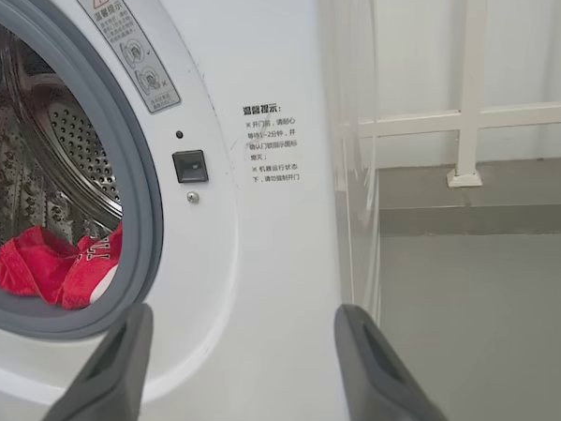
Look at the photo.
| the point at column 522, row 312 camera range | 76 cm |
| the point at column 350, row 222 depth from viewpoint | 31 cm |
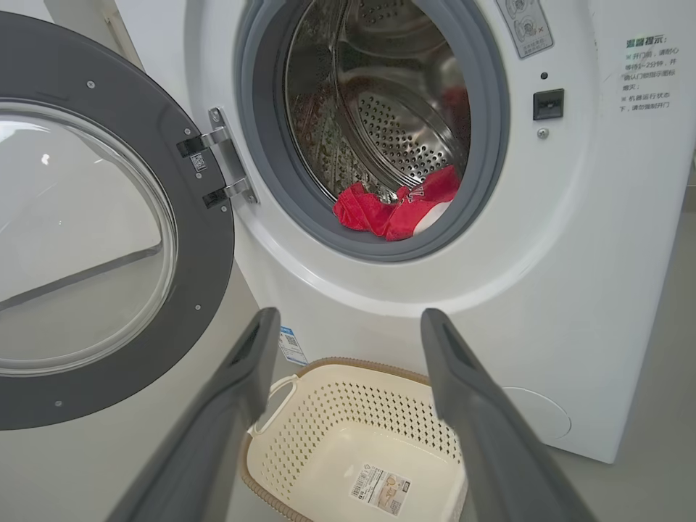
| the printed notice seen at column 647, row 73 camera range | 22 cm |
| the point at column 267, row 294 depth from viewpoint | 62 cm |
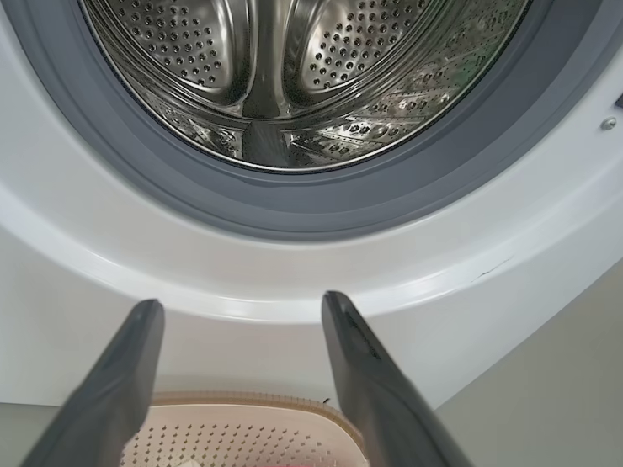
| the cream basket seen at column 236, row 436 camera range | 39 cm |
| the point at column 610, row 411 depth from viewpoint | 72 cm |
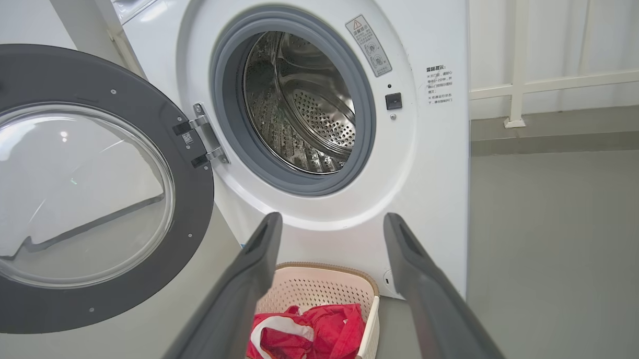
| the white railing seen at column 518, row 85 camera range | 85 cm |
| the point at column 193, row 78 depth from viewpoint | 48 cm |
